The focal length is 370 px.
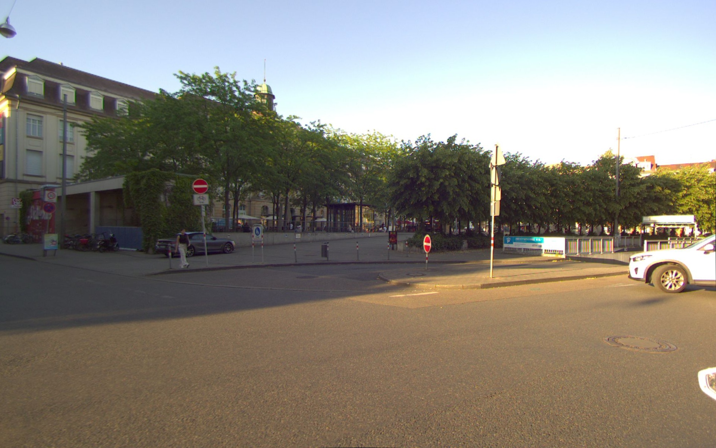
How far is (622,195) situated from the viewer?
112ft

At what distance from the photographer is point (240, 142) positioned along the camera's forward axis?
27818 mm

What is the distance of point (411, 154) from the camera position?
77.1 ft

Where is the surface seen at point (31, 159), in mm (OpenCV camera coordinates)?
(-43185, -8438, 48153)

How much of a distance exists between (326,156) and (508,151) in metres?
17.1

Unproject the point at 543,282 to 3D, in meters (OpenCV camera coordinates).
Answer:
(5.68, 1.65, 11.42)

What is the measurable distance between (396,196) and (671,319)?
18.0 meters

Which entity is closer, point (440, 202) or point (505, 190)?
point (440, 202)

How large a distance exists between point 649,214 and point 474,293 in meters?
33.7

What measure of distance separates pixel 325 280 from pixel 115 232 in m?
21.8

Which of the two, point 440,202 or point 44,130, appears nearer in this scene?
point 440,202

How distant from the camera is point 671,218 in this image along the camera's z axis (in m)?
32.0

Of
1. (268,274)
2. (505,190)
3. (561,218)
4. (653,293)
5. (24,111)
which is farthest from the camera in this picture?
(24,111)

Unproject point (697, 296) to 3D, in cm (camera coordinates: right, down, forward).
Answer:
(784, 157, 855)

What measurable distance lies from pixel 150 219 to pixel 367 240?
55.7 feet

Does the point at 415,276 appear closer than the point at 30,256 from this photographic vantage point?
Yes

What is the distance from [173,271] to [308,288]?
22.0 ft

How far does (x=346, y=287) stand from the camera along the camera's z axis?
10.4 meters

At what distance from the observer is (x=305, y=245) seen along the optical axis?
27675 millimetres

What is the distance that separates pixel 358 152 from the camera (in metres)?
43.7

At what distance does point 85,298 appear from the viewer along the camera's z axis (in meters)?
8.06

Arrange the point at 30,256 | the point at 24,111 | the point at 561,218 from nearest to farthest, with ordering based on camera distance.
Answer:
the point at 30,256, the point at 561,218, the point at 24,111

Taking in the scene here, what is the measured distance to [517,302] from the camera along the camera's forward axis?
795 centimetres
